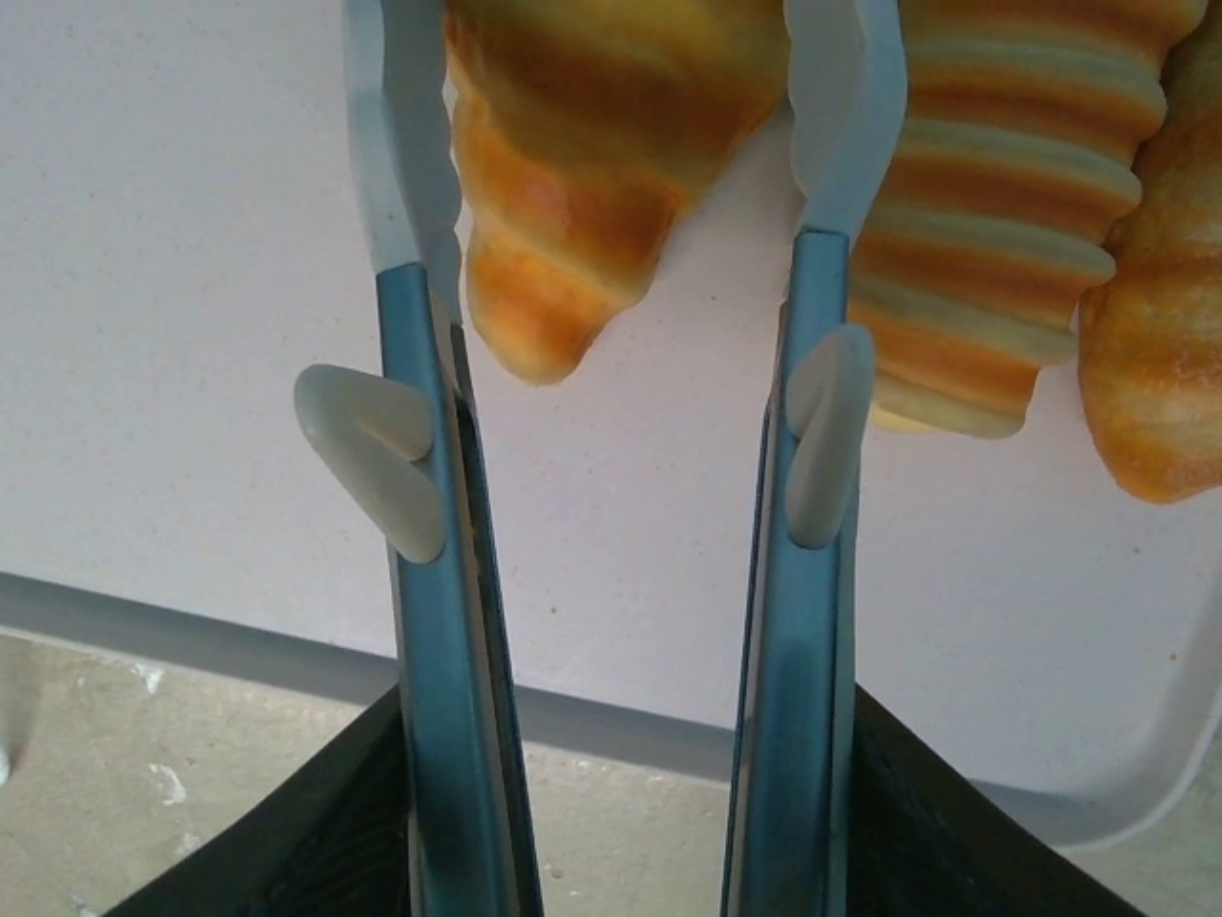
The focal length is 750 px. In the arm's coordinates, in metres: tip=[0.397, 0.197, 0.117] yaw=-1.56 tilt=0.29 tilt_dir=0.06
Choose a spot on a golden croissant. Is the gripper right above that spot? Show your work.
Golden croissant: pixel (573, 172)
Spot straight below the gripper: (630, 503)
Offset right in the image ≈ -0.009 m
Offset up in the image ≈ 0.075 m
Image right, in the arm's axes = (cos(yaw), sin(yaw)) = (cos(-1.56), sin(-1.56)) = (0.011, -1.000)
Image up, in the arm's axes = (-sin(yaw), cos(yaw)) = (1.000, 0.011)
Move = offset right × image right + offset up × image up = -0.009 × (0.011, -1.000) + 0.075 × (1.000, 0.011) = (0.075, 0.010) m
Target = tip + move = (0.397, 0.197) + (0.075, 0.010) = (0.472, 0.207) m
Length of the move = √(0.075² + 0.010²) = 0.076 m
Lined up (within 0.02 m)? 0.076 ≥ 0.02, so no
